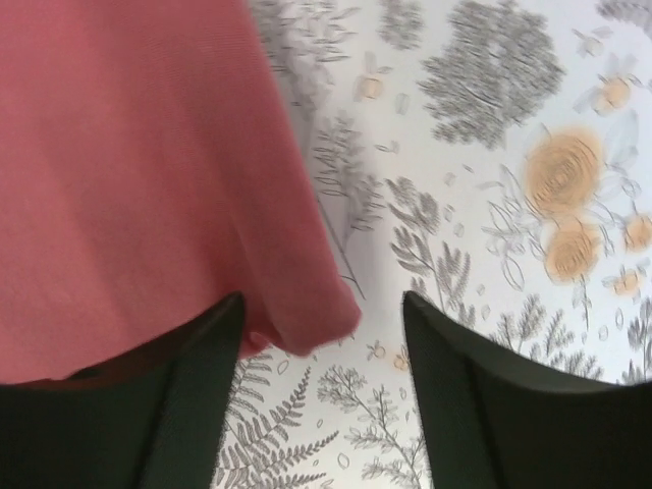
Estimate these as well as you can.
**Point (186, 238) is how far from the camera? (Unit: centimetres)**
Approximately 15 centimetres.

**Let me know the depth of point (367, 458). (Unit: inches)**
Approximately 9 inches.

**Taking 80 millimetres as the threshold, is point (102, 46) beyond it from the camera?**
Yep.

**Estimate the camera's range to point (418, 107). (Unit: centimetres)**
Approximately 17 centimetres.

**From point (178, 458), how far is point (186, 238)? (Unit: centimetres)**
Approximately 8 centimetres.

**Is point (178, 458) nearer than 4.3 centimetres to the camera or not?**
Nope.

